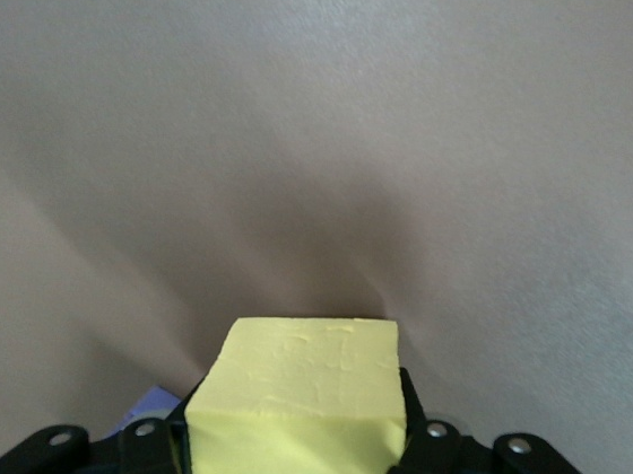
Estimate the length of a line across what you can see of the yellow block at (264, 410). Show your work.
Actual size ≈ 6.0 cm
Opposite edges: (187, 410), (404, 410)
Apparent size = 404 − 187 = 217 px
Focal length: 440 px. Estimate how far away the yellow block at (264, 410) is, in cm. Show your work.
Distance = focal length × actual size ÷ apparent size = 440 × 6.0 ÷ 217 = 12.2 cm
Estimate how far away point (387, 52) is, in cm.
15.2
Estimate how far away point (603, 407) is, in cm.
17.3
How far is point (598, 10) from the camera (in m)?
0.139
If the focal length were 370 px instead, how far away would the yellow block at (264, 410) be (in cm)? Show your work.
Distance = focal length × actual size ÷ apparent size = 370 × 6.0 ÷ 217 = 10.2 cm
